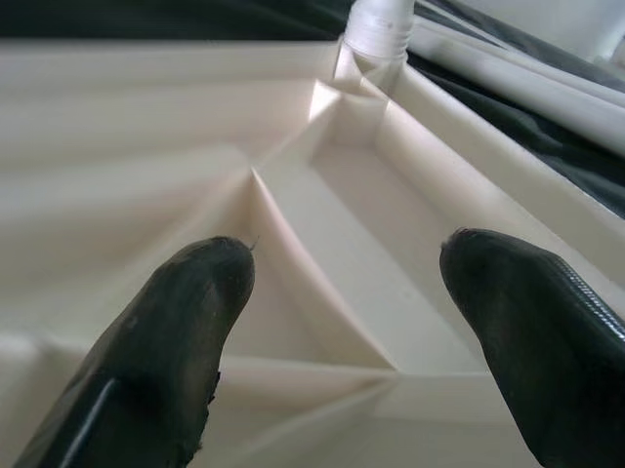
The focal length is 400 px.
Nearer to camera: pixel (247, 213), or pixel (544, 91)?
pixel (247, 213)

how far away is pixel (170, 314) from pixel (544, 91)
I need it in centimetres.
around 44.7 cm

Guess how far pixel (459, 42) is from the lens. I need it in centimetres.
around 44.4 cm

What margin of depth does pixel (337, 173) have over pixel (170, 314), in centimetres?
around 21.1 cm

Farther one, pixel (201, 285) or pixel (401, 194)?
pixel (401, 194)

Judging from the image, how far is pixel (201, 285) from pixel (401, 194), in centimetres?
around 21.8 cm

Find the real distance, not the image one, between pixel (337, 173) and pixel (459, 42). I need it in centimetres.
around 28.4 cm

